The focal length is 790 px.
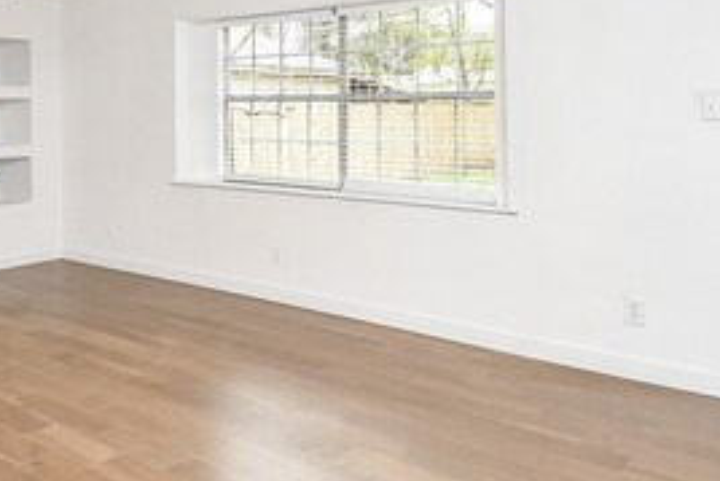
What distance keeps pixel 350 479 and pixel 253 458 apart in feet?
1.28

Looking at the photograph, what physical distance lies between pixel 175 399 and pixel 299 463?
862 millimetres

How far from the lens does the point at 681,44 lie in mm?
4231

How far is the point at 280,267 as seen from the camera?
5.79 metres

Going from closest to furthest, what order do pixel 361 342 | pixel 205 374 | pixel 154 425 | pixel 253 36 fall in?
1. pixel 154 425
2. pixel 205 374
3. pixel 361 342
4. pixel 253 36

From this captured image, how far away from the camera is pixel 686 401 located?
14.1 feet

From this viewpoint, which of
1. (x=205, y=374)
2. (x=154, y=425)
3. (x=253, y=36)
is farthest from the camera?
(x=253, y=36)

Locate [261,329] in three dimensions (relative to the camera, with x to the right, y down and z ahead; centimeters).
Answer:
(-64, 55, 512)

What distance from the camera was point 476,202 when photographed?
16.8ft

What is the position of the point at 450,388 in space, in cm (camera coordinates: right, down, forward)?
(40, 70, 426)

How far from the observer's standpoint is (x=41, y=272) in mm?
6430

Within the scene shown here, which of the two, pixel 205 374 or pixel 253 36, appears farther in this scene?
pixel 253 36

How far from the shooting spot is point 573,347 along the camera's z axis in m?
4.72

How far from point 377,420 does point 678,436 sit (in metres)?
1.23

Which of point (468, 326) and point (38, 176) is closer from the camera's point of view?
point (468, 326)

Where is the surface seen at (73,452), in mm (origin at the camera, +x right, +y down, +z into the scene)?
(-1161, 854, 3199)

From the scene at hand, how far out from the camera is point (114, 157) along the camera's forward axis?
259 inches

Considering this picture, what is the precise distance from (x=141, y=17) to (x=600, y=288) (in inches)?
157

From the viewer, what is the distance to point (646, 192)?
444cm

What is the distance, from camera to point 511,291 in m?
4.89

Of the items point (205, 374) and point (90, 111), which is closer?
point (205, 374)

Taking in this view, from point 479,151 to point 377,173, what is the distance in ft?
2.53

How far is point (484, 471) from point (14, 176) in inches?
202
